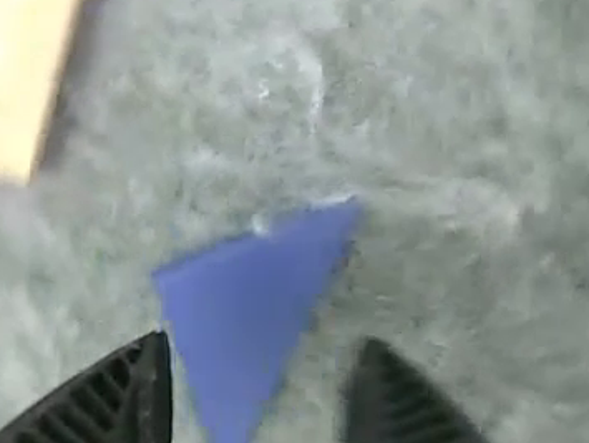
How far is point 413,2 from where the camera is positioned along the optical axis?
165mm

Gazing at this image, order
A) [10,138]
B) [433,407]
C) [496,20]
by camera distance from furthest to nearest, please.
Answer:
1. [496,20]
2. [10,138]
3. [433,407]

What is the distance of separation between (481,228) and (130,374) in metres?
0.091

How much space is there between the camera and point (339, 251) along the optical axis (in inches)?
6.43

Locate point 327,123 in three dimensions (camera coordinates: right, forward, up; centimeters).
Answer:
(0.7, 16.4, 2.1)

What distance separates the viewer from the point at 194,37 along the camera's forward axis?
0.519ft

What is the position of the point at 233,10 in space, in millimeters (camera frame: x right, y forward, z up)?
(-13, 159, 45)

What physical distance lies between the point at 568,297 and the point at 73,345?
0.366 ft

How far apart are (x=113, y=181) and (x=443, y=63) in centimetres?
7.6

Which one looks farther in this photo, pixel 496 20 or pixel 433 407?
pixel 496 20

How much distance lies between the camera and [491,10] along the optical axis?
16.8cm

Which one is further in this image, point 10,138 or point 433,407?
point 10,138

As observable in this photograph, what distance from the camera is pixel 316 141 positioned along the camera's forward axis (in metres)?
0.164

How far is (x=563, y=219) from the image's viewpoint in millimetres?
175

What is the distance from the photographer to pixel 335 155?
165mm

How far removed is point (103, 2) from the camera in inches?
6.08

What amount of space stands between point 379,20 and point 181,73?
0.044 metres

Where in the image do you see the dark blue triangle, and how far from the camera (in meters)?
[249, 314], 0.160 meters
